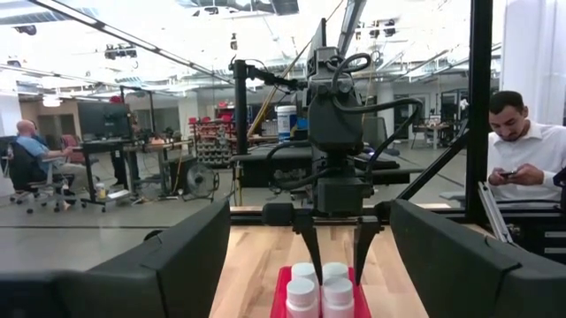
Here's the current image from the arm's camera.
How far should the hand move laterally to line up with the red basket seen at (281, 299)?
Left 1.6 centimeters
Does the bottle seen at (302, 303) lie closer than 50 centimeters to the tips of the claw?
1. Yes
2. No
1. Yes
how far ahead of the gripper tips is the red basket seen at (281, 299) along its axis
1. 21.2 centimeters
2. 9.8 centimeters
1. 21.2 centimeters
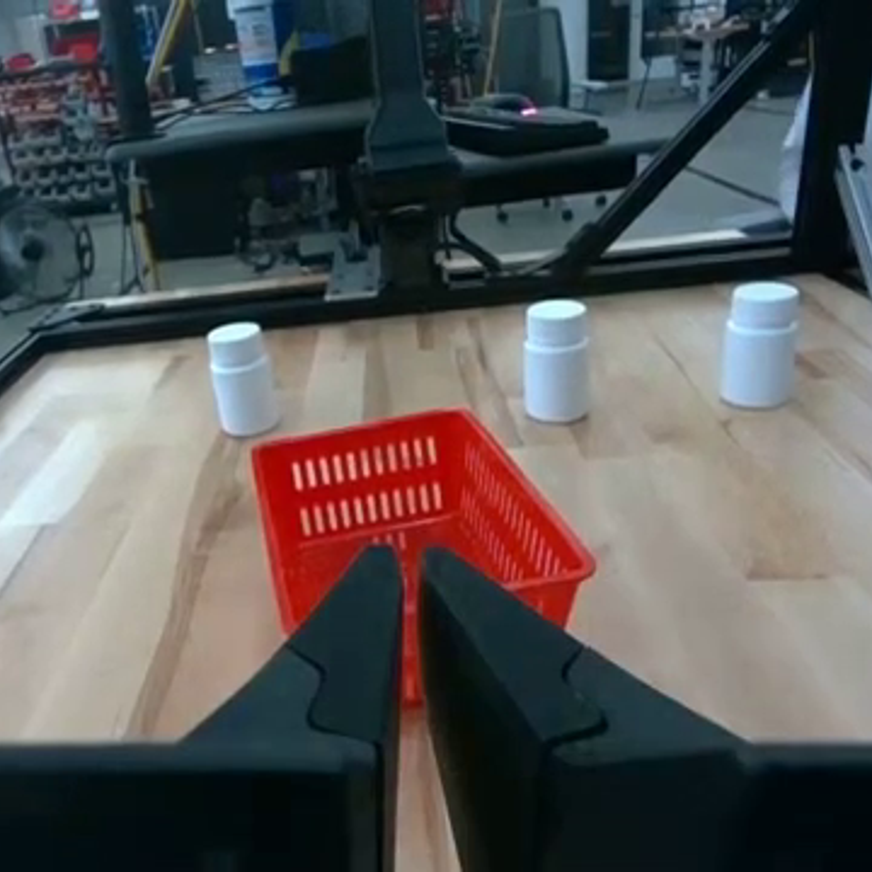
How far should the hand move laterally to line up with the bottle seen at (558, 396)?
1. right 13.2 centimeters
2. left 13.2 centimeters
1. right 13.2 centimeters
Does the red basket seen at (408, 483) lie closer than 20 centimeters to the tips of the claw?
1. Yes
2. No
2. No
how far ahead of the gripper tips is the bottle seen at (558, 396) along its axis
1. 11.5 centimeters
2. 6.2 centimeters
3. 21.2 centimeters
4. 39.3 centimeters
4. 39.3 centimeters
